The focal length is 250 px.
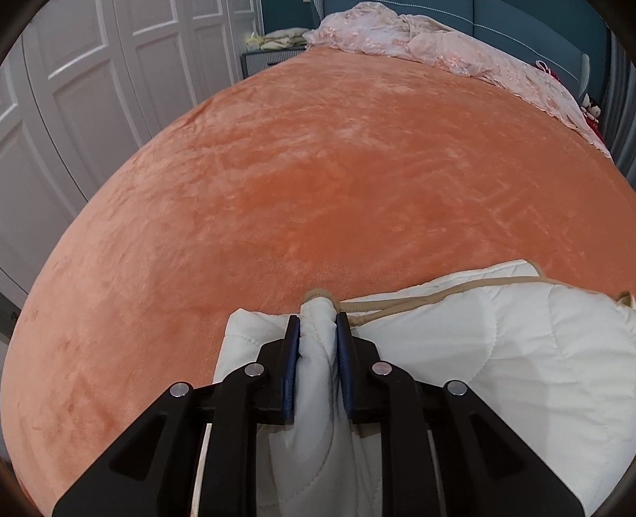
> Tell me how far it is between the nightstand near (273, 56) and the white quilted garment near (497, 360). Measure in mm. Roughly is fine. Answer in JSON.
{"estimate_mm": 1675}
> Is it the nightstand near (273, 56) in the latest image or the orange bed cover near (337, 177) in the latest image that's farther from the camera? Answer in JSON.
{"estimate": "nightstand"}
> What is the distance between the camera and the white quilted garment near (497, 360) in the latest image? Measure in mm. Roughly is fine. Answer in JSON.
{"estimate_mm": 104}
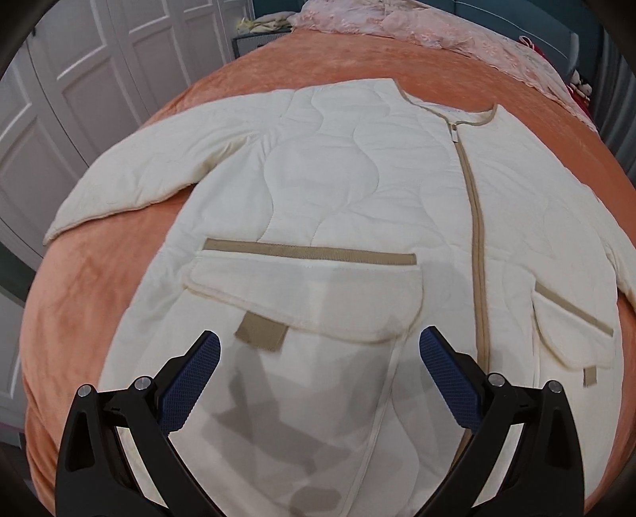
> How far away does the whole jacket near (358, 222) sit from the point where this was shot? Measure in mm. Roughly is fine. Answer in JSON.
{"estimate_mm": 180}
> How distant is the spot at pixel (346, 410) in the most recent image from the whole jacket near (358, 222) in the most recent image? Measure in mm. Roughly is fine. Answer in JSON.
{"estimate_mm": 128}
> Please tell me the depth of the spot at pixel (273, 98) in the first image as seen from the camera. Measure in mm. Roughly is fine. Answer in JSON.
{"estimate_mm": 351}
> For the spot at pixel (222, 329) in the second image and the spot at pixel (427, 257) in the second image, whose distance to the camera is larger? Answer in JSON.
{"estimate": "spot at pixel (427, 257) in the second image"}
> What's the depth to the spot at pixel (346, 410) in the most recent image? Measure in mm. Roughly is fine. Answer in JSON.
{"estimate_mm": 111}
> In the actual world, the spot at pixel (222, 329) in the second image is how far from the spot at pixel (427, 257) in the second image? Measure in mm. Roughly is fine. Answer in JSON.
{"estimate_mm": 145}
